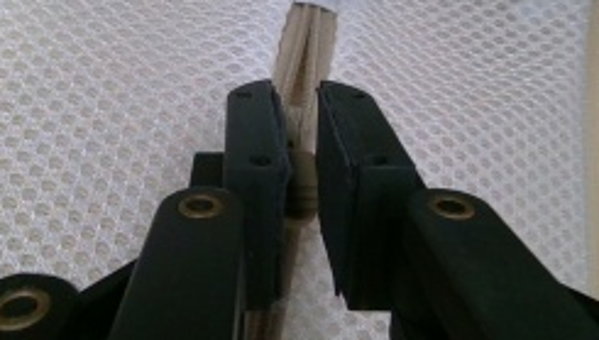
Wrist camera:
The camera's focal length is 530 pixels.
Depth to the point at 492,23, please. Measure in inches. Somewhere near 6.1 in.
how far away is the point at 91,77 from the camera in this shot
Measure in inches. Maybe 4.8 in.
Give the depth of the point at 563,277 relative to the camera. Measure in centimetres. It's roughly 14.0 cm from the lens.
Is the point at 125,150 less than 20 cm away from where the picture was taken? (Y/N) Y
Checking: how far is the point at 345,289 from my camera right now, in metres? About 0.083 m from the camera.
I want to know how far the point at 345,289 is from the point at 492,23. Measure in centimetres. approx 10.6 cm
